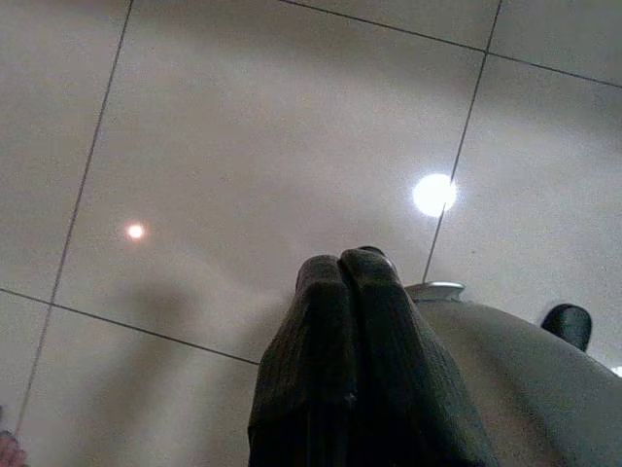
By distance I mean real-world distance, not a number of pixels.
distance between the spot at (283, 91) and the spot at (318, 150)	0.103 meters.
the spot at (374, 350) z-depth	0.062 meters.
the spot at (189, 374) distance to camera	0.627 meters.
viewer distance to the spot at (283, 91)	0.601 meters.
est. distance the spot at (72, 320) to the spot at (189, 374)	0.210 meters.
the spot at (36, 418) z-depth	0.654 meters.
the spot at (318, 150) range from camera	0.604 meters.
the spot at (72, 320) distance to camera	0.638 meters.
